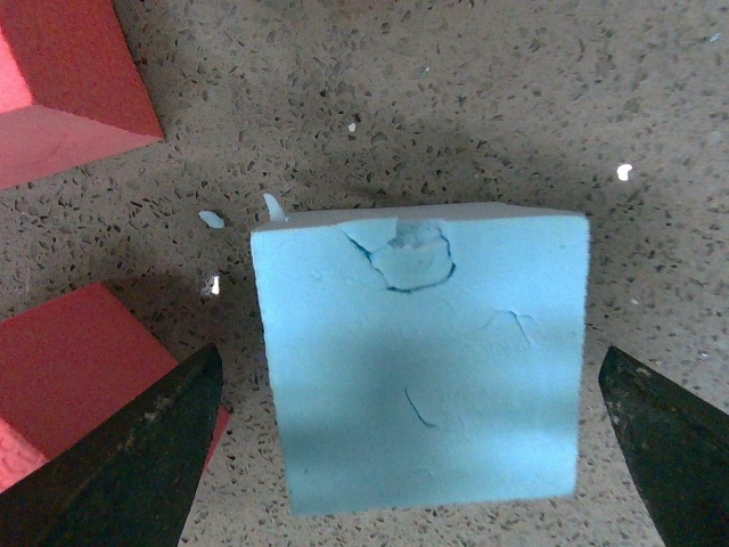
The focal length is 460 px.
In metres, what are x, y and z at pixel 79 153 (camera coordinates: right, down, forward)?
(-0.072, -0.032, 0.114)

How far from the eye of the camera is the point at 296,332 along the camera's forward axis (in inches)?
3.29

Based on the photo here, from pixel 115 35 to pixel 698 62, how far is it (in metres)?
0.165

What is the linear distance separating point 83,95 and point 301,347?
6.6 cm

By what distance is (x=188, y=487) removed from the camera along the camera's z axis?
87 millimetres

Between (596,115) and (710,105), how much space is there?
3.6cm

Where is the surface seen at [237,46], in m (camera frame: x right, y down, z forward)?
(-0.035, -0.066, 0.127)

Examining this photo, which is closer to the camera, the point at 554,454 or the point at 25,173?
the point at 554,454

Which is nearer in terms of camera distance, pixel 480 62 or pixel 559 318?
pixel 559 318

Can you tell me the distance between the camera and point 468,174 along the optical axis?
136mm

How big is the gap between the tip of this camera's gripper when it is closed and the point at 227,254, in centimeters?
6.7

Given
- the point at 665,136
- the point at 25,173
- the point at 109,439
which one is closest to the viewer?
the point at 109,439

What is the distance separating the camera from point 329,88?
13.0 cm

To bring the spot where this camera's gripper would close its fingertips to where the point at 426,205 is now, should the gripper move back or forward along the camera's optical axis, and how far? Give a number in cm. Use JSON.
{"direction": "forward", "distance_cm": 3.4}

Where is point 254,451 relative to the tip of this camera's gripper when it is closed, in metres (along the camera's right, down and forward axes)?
(-0.046, 0.038, 0.047)

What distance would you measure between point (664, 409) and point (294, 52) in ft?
0.407

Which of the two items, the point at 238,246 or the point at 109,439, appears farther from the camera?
the point at 238,246

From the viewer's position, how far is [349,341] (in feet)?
0.277

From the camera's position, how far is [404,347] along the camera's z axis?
0.280ft

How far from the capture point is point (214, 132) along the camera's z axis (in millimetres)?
131

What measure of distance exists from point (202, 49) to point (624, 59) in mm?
123

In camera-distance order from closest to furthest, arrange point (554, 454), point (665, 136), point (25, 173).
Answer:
point (554, 454) → point (25, 173) → point (665, 136)

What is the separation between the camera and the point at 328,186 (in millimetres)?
135

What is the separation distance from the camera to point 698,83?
13.6 centimetres

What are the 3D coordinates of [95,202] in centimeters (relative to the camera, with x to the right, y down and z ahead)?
(-7.8, -2.3, 13.1)

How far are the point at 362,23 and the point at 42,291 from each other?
0.401 ft

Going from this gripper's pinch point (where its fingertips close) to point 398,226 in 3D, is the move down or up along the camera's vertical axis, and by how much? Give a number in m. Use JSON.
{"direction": "up", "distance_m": 0.028}
